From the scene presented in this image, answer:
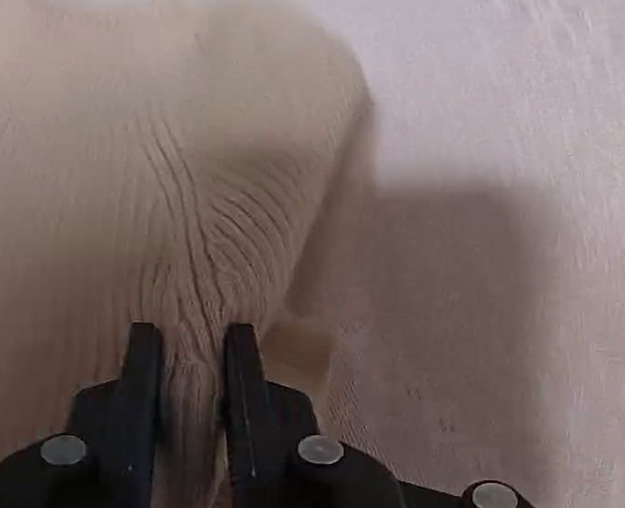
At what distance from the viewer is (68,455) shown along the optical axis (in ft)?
0.247

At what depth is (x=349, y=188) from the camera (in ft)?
0.652

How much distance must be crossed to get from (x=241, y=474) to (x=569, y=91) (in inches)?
8.29

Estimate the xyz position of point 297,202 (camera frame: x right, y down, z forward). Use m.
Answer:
(-0.005, -0.015, 0.172)

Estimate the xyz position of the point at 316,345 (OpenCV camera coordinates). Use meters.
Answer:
(0.002, 0.027, 0.168)

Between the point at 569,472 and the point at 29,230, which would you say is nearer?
the point at 569,472

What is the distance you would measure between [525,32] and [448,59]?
46 mm

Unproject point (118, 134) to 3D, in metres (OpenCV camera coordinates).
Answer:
(-0.068, -0.042, 0.189)

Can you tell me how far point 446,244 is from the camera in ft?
0.621

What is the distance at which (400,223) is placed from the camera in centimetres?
19.4

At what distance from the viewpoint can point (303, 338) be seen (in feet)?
0.553

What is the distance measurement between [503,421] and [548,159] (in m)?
0.100

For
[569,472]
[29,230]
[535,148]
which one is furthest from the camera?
[535,148]

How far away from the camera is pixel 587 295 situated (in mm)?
179

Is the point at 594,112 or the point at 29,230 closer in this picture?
the point at 29,230

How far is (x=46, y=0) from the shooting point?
24.9 centimetres

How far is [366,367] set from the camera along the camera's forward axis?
0.171m

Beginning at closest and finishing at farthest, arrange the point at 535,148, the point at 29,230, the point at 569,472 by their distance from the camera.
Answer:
the point at 569,472 < the point at 29,230 < the point at 535,148

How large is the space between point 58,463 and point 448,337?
128 mm

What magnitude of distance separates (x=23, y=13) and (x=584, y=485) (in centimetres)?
30.6

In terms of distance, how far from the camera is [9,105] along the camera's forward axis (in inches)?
7.98

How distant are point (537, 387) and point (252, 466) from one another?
11.5 cm
